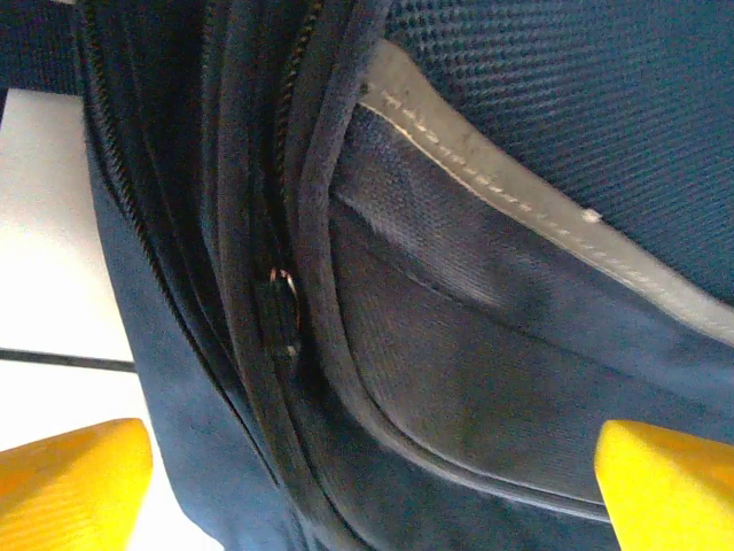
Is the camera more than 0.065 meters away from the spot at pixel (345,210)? yes
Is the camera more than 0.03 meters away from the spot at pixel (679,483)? yes
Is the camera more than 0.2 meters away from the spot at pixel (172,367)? no
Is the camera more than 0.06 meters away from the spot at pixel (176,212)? yes
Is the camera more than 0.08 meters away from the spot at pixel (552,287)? yes
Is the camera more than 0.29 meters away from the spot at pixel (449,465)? no
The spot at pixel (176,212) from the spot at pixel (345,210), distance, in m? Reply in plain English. Straight-line distance, the spot at pixel (176,212) to the spot at pixel (345,210): 0.038 meters.
